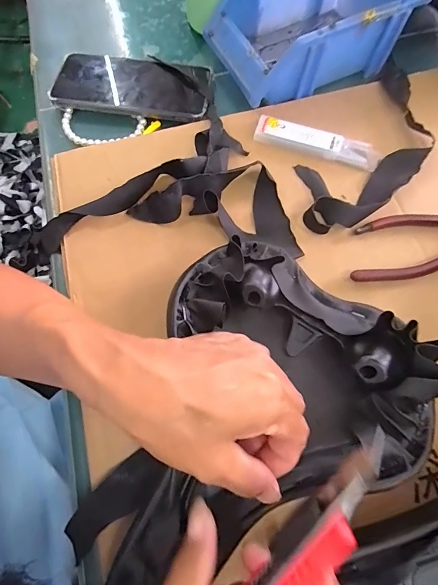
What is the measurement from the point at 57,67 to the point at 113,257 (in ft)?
0.77

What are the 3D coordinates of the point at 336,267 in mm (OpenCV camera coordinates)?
(97, -23, 307)

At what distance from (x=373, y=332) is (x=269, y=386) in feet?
0.30

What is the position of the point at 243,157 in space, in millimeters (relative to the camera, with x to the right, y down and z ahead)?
(22, -129, 330)

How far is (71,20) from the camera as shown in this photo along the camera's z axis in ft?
1.36

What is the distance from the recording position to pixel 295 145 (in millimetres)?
330

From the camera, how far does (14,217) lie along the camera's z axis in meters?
0.99

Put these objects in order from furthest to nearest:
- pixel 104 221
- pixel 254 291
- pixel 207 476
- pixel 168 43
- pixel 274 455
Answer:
1. pixel 168 43
2. pixel 104 221
3. pixel 254 291
4. pixel 274 455
5. pixel 207 476

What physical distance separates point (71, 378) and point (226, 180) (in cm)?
21.3

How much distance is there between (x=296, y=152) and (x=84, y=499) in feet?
1.07

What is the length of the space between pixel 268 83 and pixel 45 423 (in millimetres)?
371

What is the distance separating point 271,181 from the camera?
319mm

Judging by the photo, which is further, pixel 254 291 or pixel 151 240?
pixel 151 240

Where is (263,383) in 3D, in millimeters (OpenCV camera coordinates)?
(21, 42, 182)

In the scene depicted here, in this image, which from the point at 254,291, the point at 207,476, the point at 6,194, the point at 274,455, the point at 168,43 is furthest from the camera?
the point at 6,194

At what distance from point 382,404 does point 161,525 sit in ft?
0.49

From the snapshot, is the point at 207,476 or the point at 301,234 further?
the point at 301,234

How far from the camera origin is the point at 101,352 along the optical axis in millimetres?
177

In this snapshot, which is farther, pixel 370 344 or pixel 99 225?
pixel 99 225

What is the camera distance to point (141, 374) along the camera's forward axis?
17.0 centimetres

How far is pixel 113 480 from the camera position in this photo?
0.26m

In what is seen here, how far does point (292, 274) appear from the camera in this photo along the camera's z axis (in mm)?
261

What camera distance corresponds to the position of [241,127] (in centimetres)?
33.6
